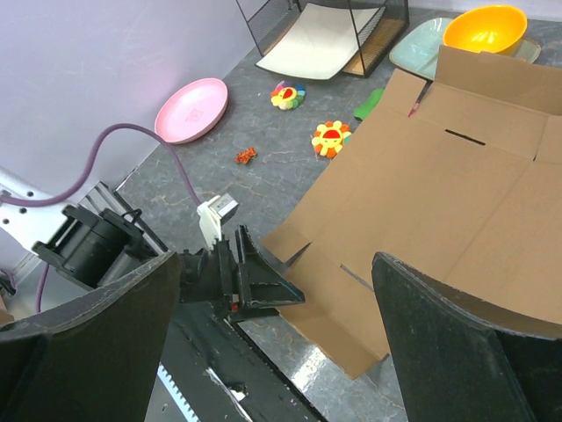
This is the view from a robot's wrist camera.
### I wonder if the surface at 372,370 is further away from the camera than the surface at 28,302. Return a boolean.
false

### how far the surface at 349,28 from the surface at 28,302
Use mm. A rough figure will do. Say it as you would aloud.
eight hundred eighty-eight millimetres

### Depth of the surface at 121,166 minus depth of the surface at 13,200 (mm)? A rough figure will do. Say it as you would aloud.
five hundred seventeen millimetres

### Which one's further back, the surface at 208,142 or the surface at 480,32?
the surface at 208,142

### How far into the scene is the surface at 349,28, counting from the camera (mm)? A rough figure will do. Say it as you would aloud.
seven hundred sixteen millimetres

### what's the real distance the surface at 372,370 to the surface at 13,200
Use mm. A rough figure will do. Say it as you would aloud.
four hundred thirty-seven millimetres

